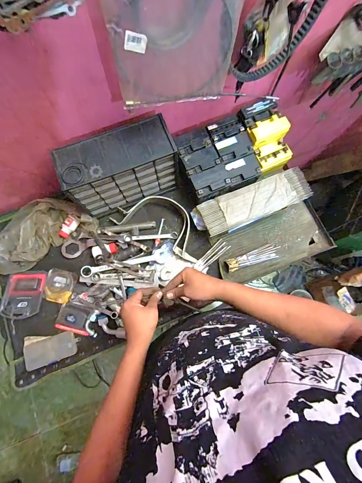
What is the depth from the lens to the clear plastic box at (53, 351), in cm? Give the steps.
Edge pixels: (23, 355), (77, 347)
True size parallel to the image plane ≈ 15.2 cm
Apparent size = √((77 − 23)² + (355 − 347)²) = 55 px
Focal length ≈ 240 px
Distance = focal length × true size ÷ apparent size = 240 × 15.2 ÷ 55 = 66.3 cm
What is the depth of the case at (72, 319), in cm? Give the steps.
Edge pixels: (54, 324), (91, 334)
True size parallel to the image plane ≈ 11.1 cm
Apparent size = √((91 − 54)² + (334 − 324)²) = 38 px
Distance = focal length × true size ÷ apparent size = 240 × 11.1 ÷ 38 = 70.1 cm
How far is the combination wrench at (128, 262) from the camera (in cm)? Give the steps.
Edge pixels: (80, 273), (165, 252)
True size parallel to the image plane ≈ 26.4 cm
Apparent size = √((165 − 80)² + (273 − 252)²) = 88 px
Distance = focal length × true size ÷ apparent size = 240 × 26.4 ÷ 88 = 72.0 cm
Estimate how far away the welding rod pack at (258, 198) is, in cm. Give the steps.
Edge pixels: (195, 225), (306, 181)
True size parallel to the image plane ≈ 36.3 cm
Apparent size = √((306 − 195)² + (225 − 181)²) = 119 px
Distance = focal length × true size ÷ apparent size = 240 × 36.3 ÷ 119 = 73.2 cm
